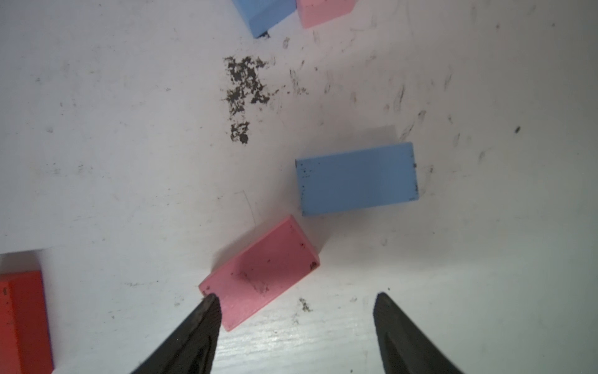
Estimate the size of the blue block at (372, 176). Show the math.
True span: about 5.9 cm
Edges: (299, 188), (415, 170)
Span in the image = sqrt((415 - 299)^2 + (188 - 170)^2) = 117 px
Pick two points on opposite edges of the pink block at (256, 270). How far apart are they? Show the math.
True span: about 2.9 cm
Edges: (242, 250), (276, 297)
Span in the image = sqrt((276 - 242)^2 + (297 - 250)^2) = 58 px
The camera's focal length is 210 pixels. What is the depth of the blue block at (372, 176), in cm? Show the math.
Depth = focal length * true span / span in the image = 210 * 5.9 / 117 = 10.6 cm
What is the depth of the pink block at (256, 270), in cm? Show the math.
Depth = focal length * true span / span in the image = 210 * 2.9 / 58 = 10.5 cm
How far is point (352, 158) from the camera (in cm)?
10.7
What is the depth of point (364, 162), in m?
0.107
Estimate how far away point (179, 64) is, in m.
0.123
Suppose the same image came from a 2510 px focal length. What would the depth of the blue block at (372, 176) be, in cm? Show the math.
Depth = focal length * true span / span in the image = 2510 * 5.9 / 117 = 126.6 cm
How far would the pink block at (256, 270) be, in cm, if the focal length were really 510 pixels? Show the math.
Depth = focal length * true span / span in the image = 510 * 2.9 / 58 = 25.5 cm
